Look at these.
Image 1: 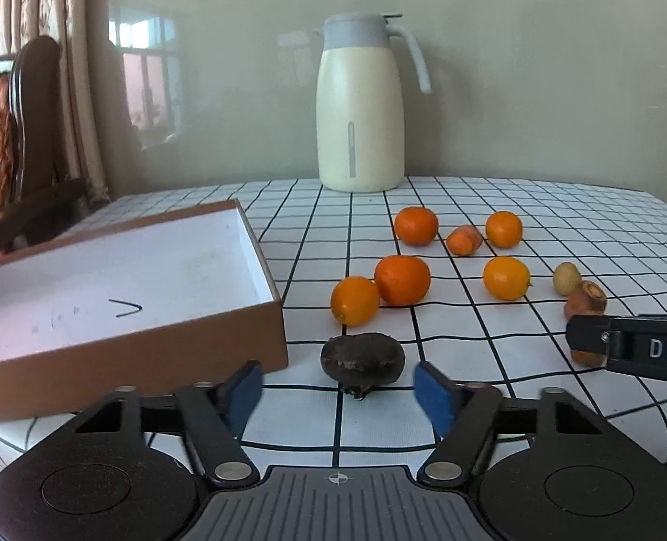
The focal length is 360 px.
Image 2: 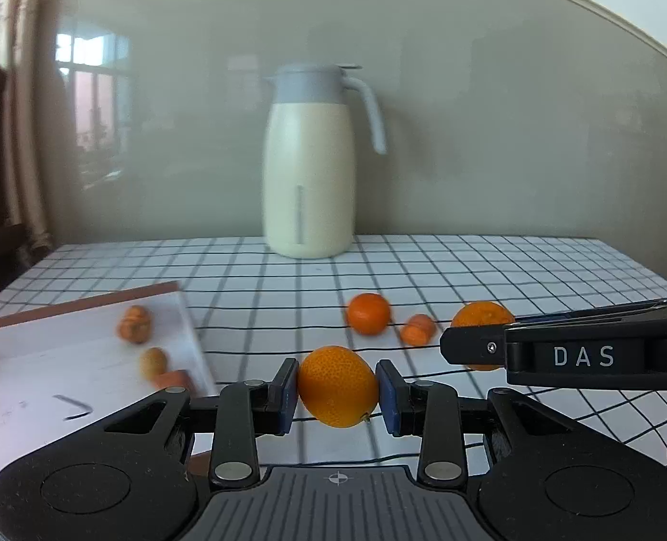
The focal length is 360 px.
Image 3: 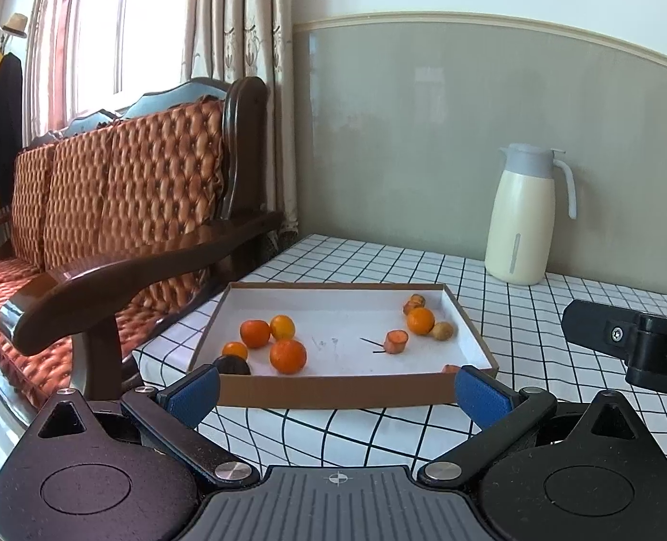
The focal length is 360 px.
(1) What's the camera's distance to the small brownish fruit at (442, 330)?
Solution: approx. 458 mm
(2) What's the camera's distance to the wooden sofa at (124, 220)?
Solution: approx. 873 mm
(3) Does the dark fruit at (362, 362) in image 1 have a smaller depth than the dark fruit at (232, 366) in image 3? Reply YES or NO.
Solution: YES
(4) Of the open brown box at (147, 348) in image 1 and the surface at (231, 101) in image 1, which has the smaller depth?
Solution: the open brown box at (147, 348) in image 1
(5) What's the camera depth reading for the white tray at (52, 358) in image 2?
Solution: approx. 255 mm
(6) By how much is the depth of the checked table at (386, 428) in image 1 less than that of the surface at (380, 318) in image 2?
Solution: 159 mm
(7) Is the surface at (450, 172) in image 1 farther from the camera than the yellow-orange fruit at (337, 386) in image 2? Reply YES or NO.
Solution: YES
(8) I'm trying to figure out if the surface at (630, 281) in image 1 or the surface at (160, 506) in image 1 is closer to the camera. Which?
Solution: the surface at (160, 506) in image 1
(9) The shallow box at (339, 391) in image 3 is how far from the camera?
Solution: approx. 345 mm
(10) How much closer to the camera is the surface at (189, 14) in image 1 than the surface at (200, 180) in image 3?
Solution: 256 mm
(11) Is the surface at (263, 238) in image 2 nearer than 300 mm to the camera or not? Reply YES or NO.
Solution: NO
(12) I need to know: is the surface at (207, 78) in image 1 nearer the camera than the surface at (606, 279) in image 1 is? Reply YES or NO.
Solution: NO
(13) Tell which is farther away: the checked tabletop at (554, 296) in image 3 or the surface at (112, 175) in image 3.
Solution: the surface at (112, 175) in image 3
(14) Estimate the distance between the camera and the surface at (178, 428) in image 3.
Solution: approx. 72 mm
